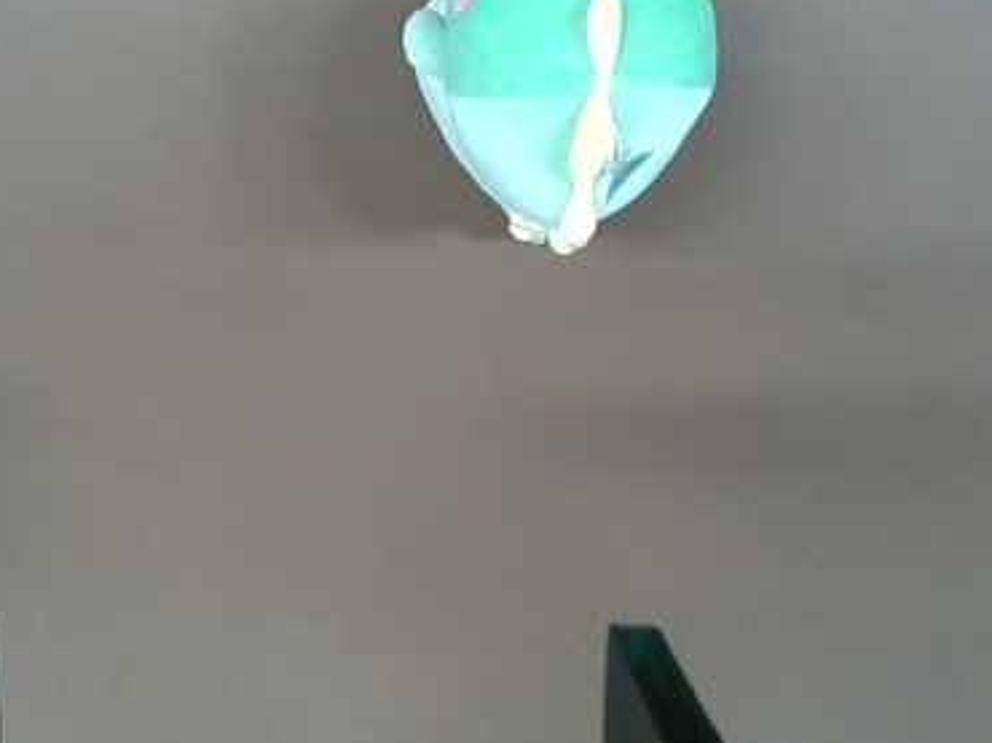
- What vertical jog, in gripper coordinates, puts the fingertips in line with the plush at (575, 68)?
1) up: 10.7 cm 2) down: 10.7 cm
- 1
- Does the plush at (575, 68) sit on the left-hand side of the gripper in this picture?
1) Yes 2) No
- 2
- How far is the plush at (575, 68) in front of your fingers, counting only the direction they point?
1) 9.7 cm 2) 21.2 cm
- 2
